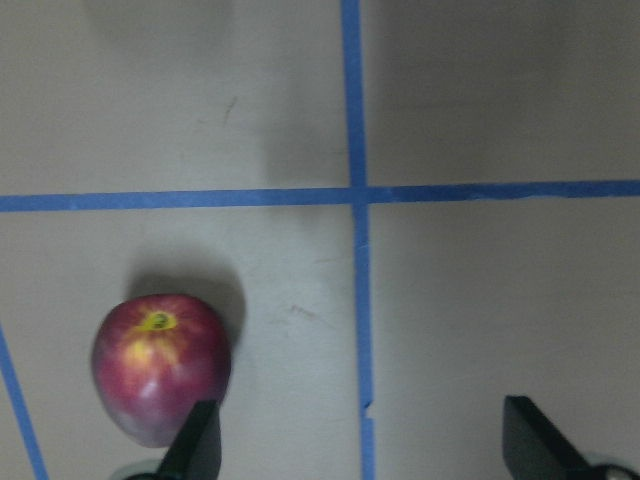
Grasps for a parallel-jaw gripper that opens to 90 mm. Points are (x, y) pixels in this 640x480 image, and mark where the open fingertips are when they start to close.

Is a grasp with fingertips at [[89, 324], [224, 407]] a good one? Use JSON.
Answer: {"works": true}

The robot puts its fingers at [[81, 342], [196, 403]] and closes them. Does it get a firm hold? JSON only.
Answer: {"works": true}

